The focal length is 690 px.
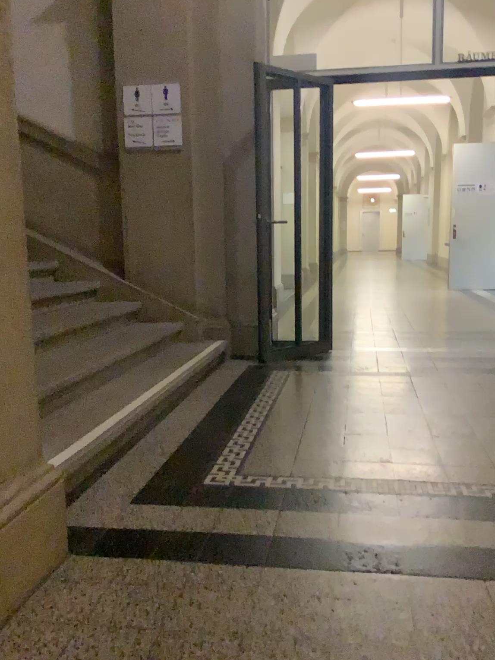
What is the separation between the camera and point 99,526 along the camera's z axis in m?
2.16

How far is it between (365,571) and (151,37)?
423 centimetres

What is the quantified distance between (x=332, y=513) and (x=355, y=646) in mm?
763

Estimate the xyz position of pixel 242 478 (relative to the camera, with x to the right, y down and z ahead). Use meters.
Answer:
(-0.02, 0.57, 2.64)

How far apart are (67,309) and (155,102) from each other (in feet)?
5.66

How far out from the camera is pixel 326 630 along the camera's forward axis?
1.59 m

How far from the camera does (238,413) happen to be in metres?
3.59

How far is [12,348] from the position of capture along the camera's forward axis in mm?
1795

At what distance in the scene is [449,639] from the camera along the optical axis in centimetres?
154

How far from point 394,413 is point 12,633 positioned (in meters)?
2.34

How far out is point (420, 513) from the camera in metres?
2.26

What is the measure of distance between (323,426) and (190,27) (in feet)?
10.5

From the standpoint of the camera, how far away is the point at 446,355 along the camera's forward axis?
4859mm

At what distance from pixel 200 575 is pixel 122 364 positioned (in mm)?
2242

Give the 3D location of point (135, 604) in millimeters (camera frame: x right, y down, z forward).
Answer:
(-285, 698, 1734)

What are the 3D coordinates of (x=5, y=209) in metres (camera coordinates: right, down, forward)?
(-0.61, -0.30, 1.75)

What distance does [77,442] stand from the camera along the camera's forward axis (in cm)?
262

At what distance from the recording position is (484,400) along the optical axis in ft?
12.1
